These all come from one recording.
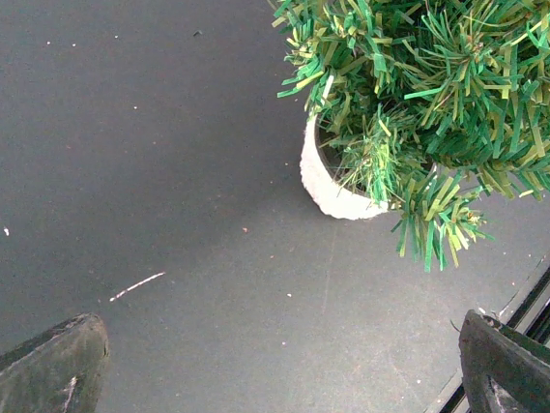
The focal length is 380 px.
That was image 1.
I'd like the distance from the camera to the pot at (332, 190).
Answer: The camera sees the pot at (332, 190) at a depth of 27.5 cm.
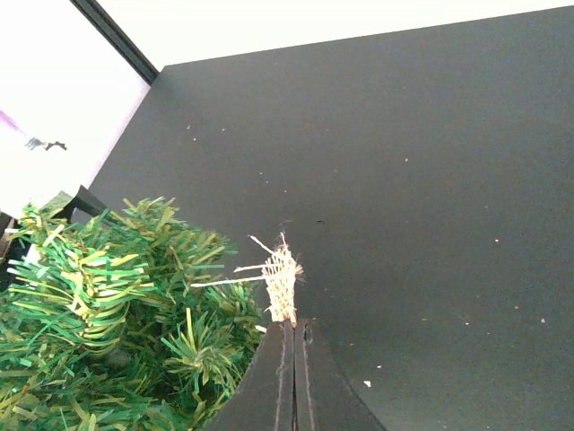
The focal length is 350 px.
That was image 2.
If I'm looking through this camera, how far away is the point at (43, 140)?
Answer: From the viewpoint of this photo, the point at (43, 140) is 23.2 cm away.
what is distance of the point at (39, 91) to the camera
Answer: Looking through the camera, the point at (39, 91) is about 63.1 cm away.
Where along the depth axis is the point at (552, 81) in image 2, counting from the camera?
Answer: Relative to the camera, the point at (552, 81) in image 2 sits at a depth of 37.7 cm.
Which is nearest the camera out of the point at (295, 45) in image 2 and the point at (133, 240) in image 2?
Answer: The nearer to the camera, of the point at (295, 45) in image 2 and the point at (133, 240) in image 2, is the point at (133, 240) in image 2.
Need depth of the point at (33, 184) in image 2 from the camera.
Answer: The point at (33, 184) in image 2 lies at roughly 21.1 cm from the camera.
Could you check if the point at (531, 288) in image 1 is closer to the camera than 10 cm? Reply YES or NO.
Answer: NO
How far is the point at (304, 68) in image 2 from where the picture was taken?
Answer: From where the picture was taken, the point at (304, 68) in image 2 is about 56.5 cm away.
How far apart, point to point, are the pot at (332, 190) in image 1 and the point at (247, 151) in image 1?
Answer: From the pot at (332, 190) in image 1 to the point at (247, 151) in image 1 it is 9.3 cm.
